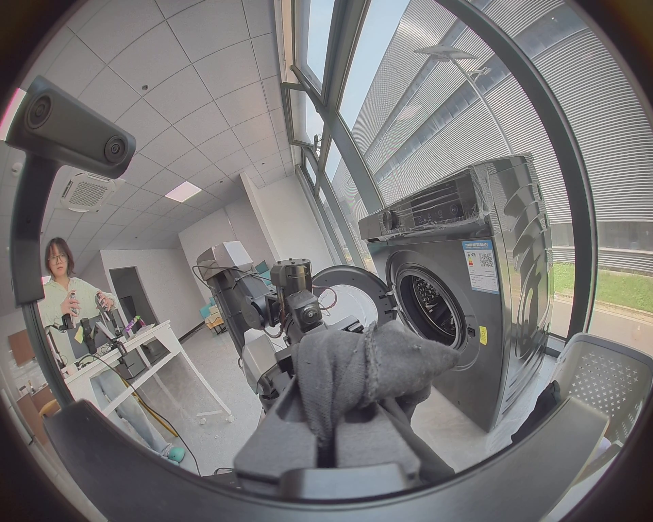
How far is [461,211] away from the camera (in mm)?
270

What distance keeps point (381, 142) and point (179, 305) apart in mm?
6441

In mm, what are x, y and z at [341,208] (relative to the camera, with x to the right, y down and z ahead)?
(283, -994, 3235)

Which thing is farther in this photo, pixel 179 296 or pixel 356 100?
pixel 179 296

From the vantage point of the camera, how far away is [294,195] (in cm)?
458.6

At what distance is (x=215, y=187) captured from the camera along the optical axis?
3450mm

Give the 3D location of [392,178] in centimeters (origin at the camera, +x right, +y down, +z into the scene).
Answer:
(54.7, -68.3, 132.3)

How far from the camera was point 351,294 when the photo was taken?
792mm

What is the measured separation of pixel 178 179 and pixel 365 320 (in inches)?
149.80

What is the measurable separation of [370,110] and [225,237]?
188.50 inches

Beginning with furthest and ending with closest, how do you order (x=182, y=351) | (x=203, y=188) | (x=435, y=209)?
(x=203, y=188)
(x=182, y=351)
(x=435, y=209)

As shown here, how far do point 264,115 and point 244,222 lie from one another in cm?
309.1

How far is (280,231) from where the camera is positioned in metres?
4.574

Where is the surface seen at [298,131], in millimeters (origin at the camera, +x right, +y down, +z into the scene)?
(-487, -2259, 2631)

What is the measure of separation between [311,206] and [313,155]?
1627 millimetres

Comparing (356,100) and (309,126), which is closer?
(356,100)

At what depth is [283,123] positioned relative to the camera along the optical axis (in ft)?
8.252

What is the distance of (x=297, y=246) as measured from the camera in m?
4.652

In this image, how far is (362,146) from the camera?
152.3cm

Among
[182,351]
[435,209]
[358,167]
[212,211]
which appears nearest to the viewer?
[435,209]

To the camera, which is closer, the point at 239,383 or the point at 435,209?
the point at 435,209

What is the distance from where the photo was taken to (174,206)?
3166mm

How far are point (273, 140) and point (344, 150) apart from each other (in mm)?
2057
